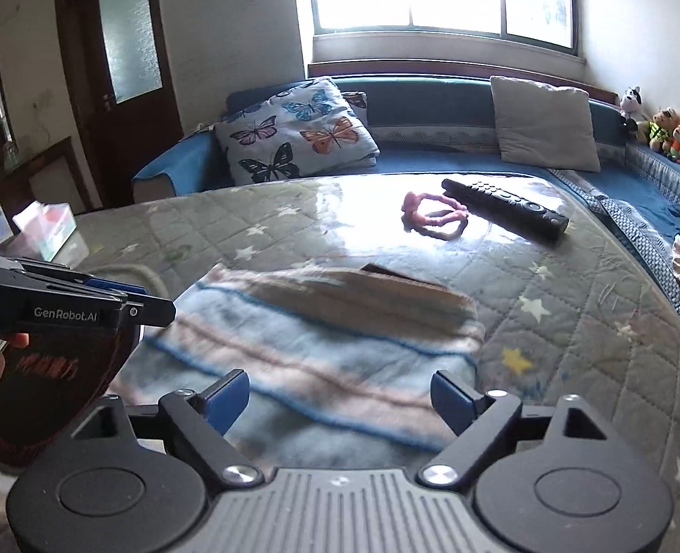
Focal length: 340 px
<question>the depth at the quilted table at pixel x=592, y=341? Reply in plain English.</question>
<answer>From where the picture was taken, the quilted table at pixel x=592, y=341 is about 20.5 centimetres away.</answer>
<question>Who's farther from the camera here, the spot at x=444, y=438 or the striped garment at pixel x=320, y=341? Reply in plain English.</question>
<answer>Depth comparison of the spot at x=444, y=438 and the striped garment at pixel x=320, y=341: the farther is the striped garment at pixel x=320, y=341.</answer>
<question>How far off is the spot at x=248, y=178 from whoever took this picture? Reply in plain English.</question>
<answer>From the viewpoint of this photo, the spot at x=248, y=178 is 130.8 centimetres away.</answer>
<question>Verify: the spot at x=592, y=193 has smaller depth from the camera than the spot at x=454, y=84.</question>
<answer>yes</answer>
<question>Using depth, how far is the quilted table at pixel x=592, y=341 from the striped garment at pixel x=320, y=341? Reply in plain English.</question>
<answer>The straight-line distance between the quilted table at pixel x=592, y=341 and the striped garment at pixel x=320, y=341 is 20.5 centimetres.</answer>
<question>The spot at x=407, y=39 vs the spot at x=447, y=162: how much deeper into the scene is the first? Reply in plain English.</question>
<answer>How much farther the spot at x=407, y=39 is than the spot at x=447, y=162 from the camera: 43.1 centimetres.</answer>
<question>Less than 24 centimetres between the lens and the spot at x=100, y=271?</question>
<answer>no</answer>
